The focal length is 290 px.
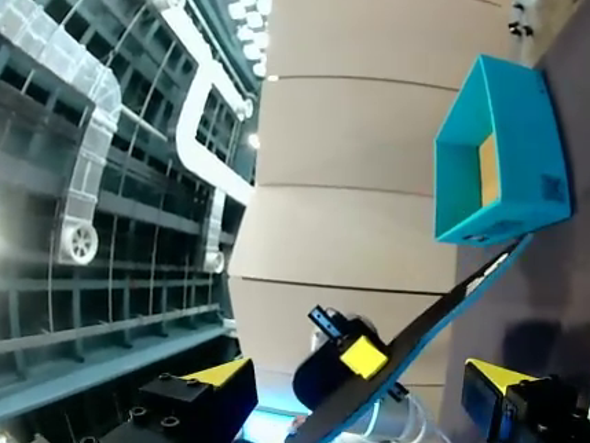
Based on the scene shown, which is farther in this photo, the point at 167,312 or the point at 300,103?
the point at 167,312

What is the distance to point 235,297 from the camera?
1.803 meters

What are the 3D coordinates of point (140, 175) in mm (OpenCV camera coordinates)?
(-2766, -872, 4597)

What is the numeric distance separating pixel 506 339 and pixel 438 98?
1.772m

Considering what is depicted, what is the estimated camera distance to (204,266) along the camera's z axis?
621.8 centimetres

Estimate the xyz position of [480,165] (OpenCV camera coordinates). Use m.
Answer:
(0.500, -0.172, 0.673)

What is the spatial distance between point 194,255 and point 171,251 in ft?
2.363

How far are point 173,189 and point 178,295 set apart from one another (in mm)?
2243

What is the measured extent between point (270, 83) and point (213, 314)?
5.993m

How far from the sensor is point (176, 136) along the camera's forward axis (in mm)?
4559

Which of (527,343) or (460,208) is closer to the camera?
(527,343)

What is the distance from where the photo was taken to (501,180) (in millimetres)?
323

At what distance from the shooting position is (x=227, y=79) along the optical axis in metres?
5.372

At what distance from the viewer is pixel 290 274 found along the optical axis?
170.8cm

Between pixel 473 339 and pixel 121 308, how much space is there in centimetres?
533.6

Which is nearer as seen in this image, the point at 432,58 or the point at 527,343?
the point at 527,343

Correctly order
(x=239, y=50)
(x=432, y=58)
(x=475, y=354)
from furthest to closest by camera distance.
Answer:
1. (x=239, y=50)
2. (x=432, y=58)
3. (x=475, y=354)

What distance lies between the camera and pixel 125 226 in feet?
14.518

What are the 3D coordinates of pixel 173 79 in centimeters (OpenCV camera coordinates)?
(-247.4, -276.7, 482.0)

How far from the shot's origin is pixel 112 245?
13.606 ft

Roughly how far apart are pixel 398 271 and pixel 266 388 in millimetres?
1333

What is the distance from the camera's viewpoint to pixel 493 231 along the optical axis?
0.469m

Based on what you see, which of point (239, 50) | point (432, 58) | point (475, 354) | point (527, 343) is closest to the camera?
point (527, 343)
